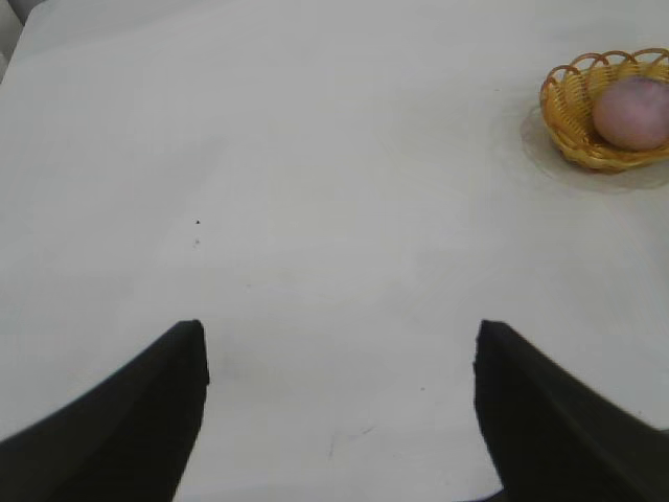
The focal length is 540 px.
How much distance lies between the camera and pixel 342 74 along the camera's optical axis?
1.782ft

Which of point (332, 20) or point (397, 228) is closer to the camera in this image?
point (397, 228)

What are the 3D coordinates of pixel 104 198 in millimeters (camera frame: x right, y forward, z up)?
(-201, 461, 33)

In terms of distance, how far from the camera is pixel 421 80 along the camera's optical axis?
21.04 inches

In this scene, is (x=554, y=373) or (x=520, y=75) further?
(x=520, y=75)

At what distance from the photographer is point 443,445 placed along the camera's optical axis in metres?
0.334

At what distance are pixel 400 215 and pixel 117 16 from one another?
16.64 inches

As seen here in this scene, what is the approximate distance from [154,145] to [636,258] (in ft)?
1.354

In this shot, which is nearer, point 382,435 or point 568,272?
point 382,435

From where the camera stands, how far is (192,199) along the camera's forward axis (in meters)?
0.455

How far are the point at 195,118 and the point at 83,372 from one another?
253 millimetres

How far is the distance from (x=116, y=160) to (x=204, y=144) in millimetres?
78

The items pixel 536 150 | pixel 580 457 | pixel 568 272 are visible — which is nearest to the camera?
pixel 580 457

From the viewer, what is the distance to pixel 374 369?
0.363 m

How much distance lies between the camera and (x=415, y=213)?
437 millimetres

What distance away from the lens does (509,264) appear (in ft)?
1.332

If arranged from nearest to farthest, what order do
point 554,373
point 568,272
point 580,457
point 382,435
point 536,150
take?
point 580,457 < point 554,373 < point 382,435 < point 568,272 < point 536,150

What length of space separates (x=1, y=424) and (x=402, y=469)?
0.259 m

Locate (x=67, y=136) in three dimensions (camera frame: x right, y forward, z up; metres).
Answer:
(-0.255, 0.507, 0.094)

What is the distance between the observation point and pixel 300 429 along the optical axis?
34.3cm

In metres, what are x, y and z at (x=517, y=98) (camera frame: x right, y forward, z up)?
(0.167, 0.514, 0.131)

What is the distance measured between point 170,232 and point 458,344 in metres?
0.239

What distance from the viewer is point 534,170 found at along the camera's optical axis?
0.460m
